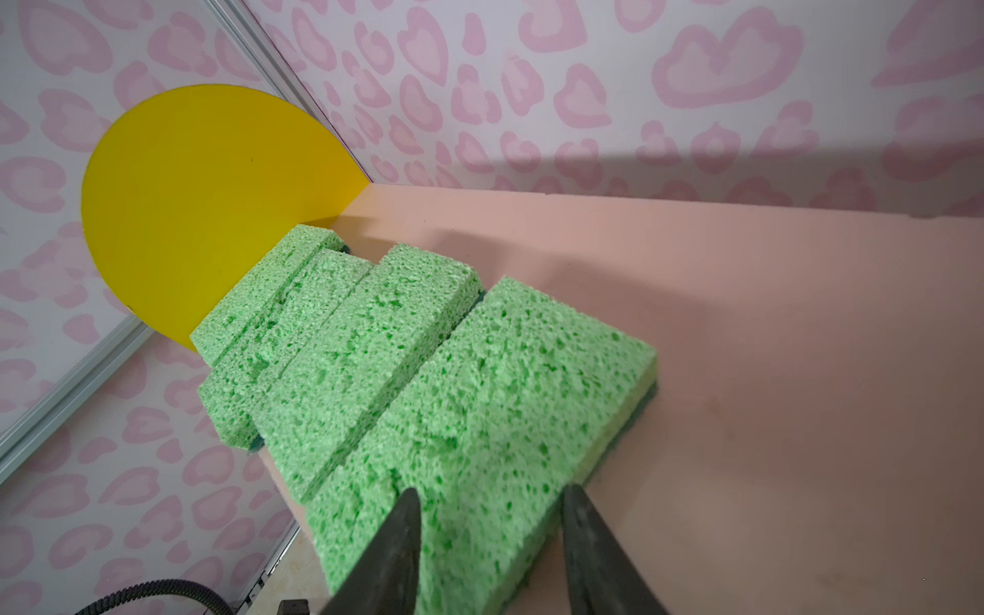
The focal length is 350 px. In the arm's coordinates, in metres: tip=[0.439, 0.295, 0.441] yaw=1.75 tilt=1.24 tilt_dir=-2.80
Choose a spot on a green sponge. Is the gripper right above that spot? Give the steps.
Green sponge: pixel (504, 421)
Where the gripper would land: (488, 508)
Offset right in the picture ≈ 0.006 m
Offset up in the picture ≈ 0.022 m
Picture right, in the arm's axes = (cos(yaw), sin(yaw)) = (cos(1.75), sin(1.75)) = (-0.178, 0.984)
Picture up, in the arm's axes = (-sin(yaw), cos(yaw)) = (-0.984, -0.178)
Move = offset right × picture right + offset up × picture up = 0.006 × (-0.178, 0.984) + 0.022 × (-0.984, -0.178) = (-0.023, 0.002) m
New position = tip + move = (0.439, 0.295) + (-0.023, 0.002) = (0.416, 0.297) m
Distance to move = √((-0.023)² + 0.002²) = 0.023 m
Lined up (within 0.02 m)? 0.023 ≥ 0.02, so no
